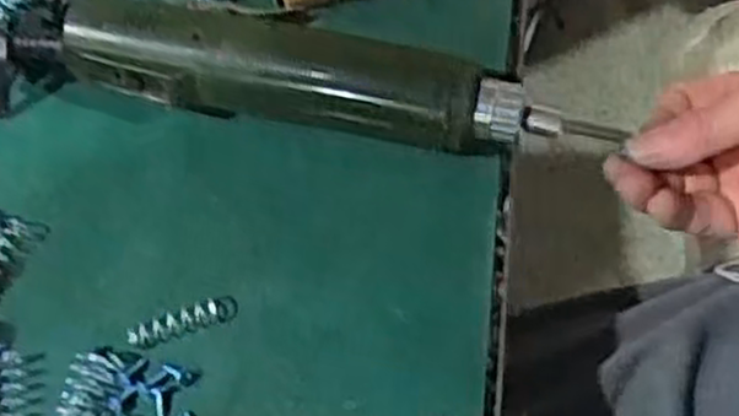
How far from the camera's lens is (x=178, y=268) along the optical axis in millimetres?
411

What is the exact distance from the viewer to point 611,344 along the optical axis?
45.1 cm

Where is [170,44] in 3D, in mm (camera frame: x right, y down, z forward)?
(-85, -69, 419)

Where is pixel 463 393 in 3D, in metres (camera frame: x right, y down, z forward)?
(0.037, 0.073, 0.389)

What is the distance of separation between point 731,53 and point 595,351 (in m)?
0.267

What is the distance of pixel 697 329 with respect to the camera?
1.445 feet

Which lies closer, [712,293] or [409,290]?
[409,290]

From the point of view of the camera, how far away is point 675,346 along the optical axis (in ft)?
1.435

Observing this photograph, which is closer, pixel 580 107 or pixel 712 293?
pixel 712 293

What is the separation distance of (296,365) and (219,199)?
0.267ft

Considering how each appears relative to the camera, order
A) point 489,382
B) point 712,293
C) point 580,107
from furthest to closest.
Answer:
point 580,107, point 712,293, point 489,382

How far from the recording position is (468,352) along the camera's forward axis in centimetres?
39.7

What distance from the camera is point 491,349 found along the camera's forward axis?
40.0 centimetres

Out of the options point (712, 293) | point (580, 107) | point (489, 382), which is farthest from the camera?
point (580, 107)

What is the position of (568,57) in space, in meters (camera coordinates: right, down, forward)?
(0.248, -0.188, 1.225)

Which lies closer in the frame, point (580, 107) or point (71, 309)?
point (71, 309)

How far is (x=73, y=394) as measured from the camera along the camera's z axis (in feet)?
1.276

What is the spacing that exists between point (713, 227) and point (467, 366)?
0.119 meters

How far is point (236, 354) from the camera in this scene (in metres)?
0.398

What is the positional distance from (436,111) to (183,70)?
10.8 cm

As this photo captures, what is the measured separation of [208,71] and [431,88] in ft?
0.311

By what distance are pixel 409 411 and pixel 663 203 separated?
0.428ft

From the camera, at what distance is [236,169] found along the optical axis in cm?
43.2
